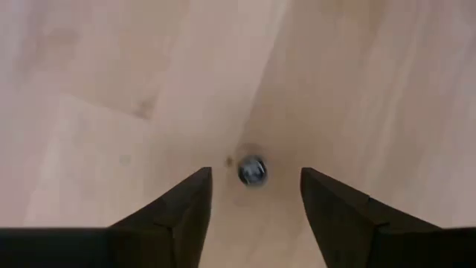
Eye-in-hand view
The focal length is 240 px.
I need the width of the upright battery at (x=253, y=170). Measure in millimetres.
14 millimetres
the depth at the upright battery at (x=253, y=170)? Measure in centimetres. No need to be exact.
12 centimetres
